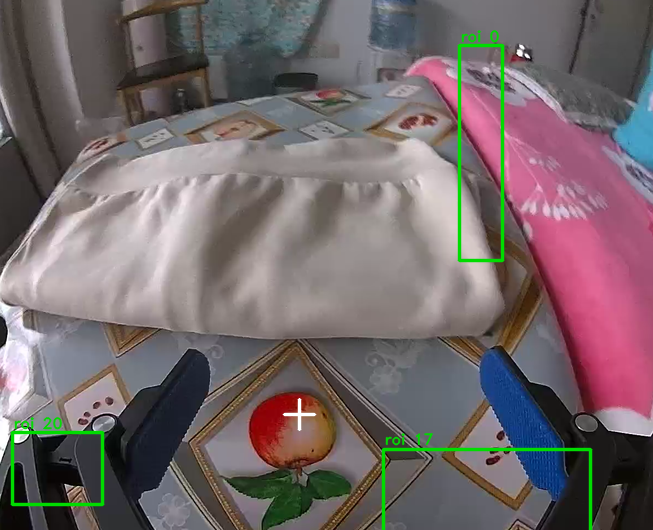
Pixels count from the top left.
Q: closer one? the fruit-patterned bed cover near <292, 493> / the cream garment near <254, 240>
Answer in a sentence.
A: It looks like the fruit-patterned bed cover is nearer.
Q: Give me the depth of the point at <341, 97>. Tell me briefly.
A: Looks like 58.5 cm.
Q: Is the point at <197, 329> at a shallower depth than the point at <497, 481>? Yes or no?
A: No.
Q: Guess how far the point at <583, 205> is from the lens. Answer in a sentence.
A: The point at <583, 205> sits about 31.3 cm away.
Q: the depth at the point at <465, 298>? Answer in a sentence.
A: I'd estimate 22.6 cm.
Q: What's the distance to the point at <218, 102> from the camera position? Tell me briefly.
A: 168.0 cm from the camera.
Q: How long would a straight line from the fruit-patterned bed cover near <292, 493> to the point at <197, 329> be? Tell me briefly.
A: 12.6 cm or so.
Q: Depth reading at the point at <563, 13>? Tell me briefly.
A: About 127.6 cm from the camera.
